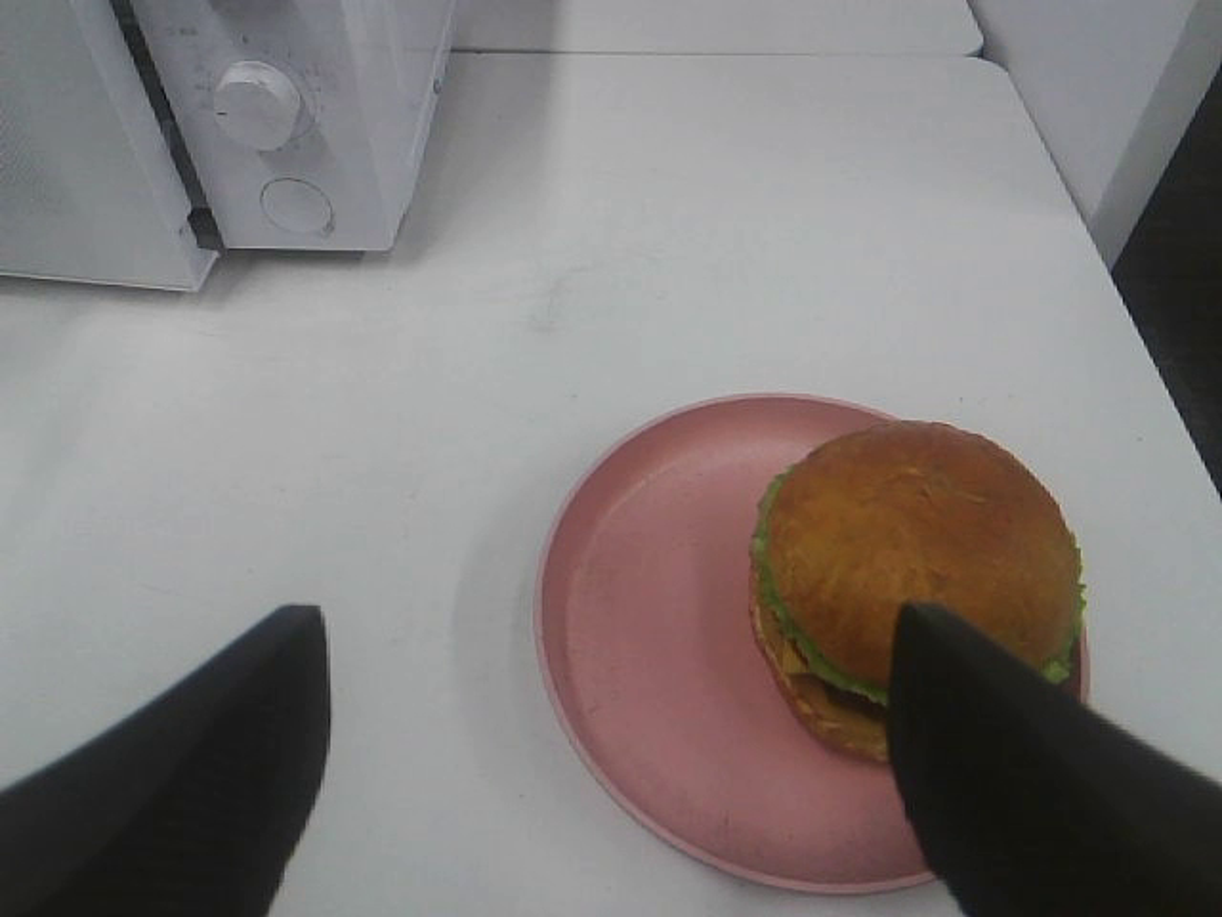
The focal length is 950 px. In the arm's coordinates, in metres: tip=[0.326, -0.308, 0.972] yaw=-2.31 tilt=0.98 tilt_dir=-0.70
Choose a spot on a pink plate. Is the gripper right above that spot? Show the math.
Pink plate: at (640, 633)
Where the gripper would land: below the picture
Gap right in the picture: about 0.004 m
Gap up in the picture: about 0.107 m
Picture right, in the arm's axes = (cos(yaw), sin(yaw)) = (cos(-2.31), sin(-2.31)) = (-0.674, -0.739)
Picture up, in the arm's axes = (-sin(yaw), cos(yaw)) = (0.739, -0.674)
Move = gap right * picture right + gap up * picture up = 0.004 * (-0.674, -0.739) + 0.107 * (0.739, -0.674) = (0.076, -0.075) m
Target = tip + move = (0.326, -0.308) + (0.076, -0.075) = (0.402, -0.383) m
Length of the move = sqrt(0.076^2 + (-0.075)^2) = 0.107 m
Lined up (within 0.02 m)? 0.107 >= 0.02, so no
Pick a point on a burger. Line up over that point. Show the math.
Burger: at (919, 545)
Where the gripper would land: below the picture
Gap right in the picture: about 0.093 m
Gap up in the picture: about 0.098 m
Picture right, in the arm's axes = (cos(yaw), sin(yaw)) = (cos(-2.31), sin(-2.31)) = (-0.674, -0.739)
Picture up, in the arm's axes = (-sin(yaw), cos(yaw)) = (0.739, -0.674)
Move = gap right * picture right + gap up * picture up = 0.093 * (-0.674, -0.739) + 0.098 * (0.739, -0.674) = (0.010, -0.135) m
Target = tip + move = (0.326, -0.308) + (0.010, -0.135) = (0.336, -0.443) m
Length of the move = sqrt(0.010^2 + (-0.135)^2) = 0.135 m
Lined up already (within 0.02 m)? 0.135 >= 0.02, so no
